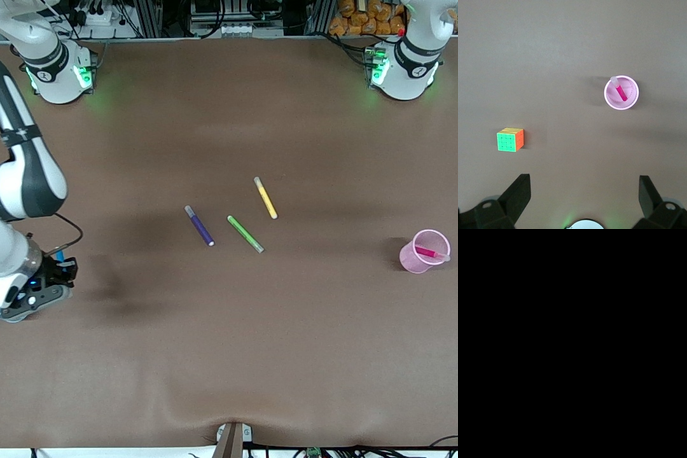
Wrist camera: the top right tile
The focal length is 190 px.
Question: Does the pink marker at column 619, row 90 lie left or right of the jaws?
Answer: right

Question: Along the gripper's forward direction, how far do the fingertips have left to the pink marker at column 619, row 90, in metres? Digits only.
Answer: 0.348

